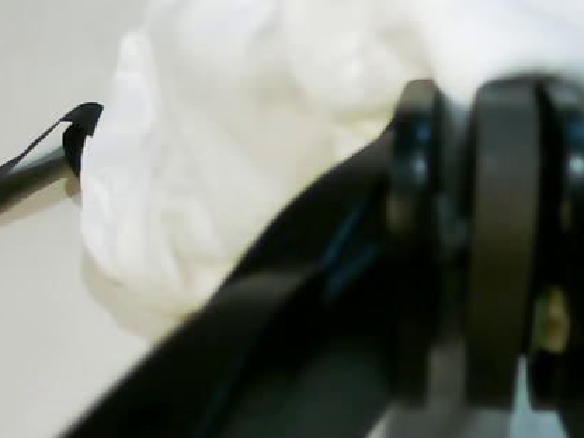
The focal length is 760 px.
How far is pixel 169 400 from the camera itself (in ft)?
0.226

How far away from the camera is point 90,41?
0.339 meters

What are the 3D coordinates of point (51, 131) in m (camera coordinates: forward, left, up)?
(0.318, 0.086, 0.034)

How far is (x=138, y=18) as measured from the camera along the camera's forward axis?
0.343m

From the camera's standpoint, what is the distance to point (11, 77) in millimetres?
334

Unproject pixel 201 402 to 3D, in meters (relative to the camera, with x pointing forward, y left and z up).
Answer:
(0.068, 0.007, -0.015)

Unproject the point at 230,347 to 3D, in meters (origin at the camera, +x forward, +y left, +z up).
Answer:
(0.074, 0.005, -0.012)

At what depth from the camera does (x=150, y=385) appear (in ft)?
0.233

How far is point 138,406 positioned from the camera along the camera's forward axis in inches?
2.71

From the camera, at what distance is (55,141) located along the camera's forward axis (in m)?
0.315

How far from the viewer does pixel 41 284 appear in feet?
0.931

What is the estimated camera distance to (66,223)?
29.5 centimetres
